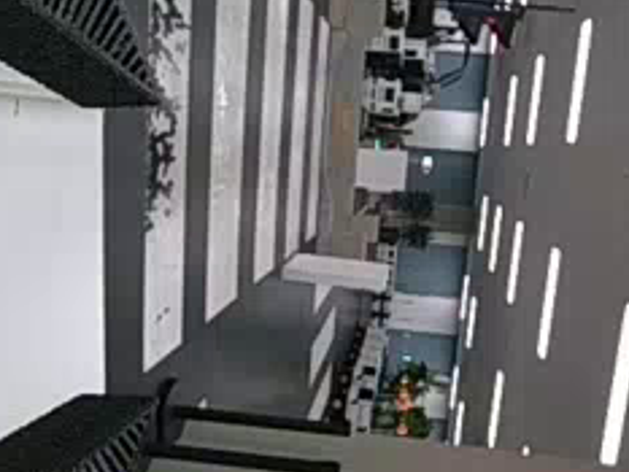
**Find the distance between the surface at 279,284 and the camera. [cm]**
501.5

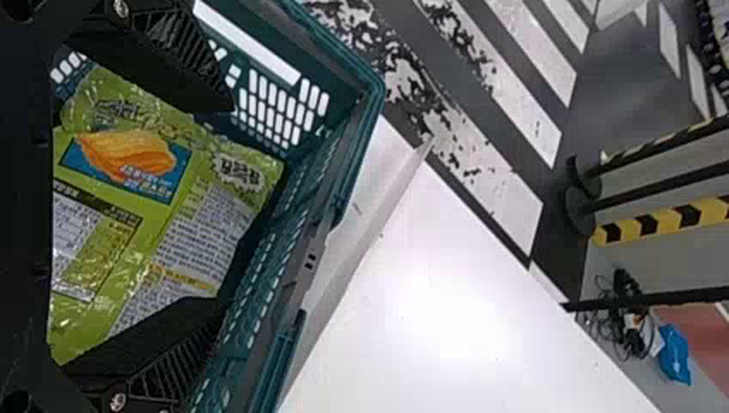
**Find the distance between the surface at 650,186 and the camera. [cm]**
196.0

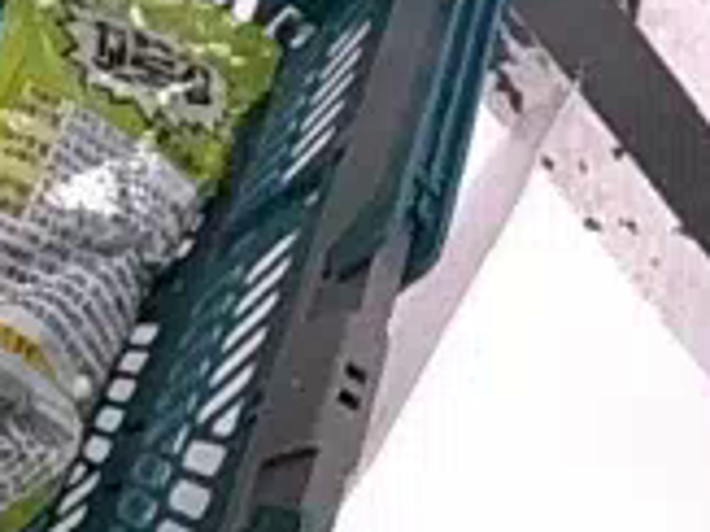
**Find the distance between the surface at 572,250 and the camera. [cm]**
48.6

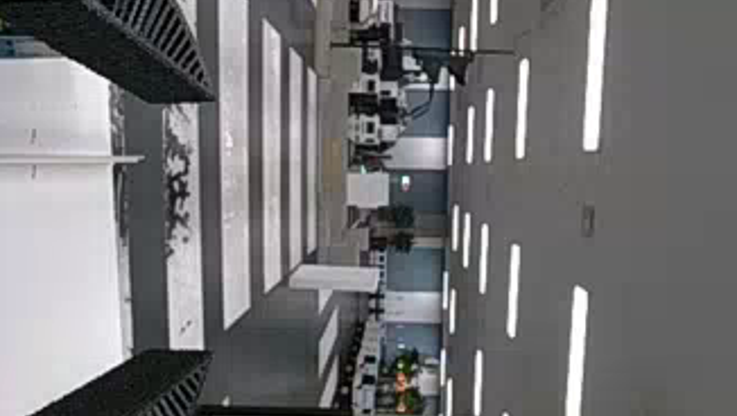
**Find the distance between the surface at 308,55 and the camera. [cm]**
580.6

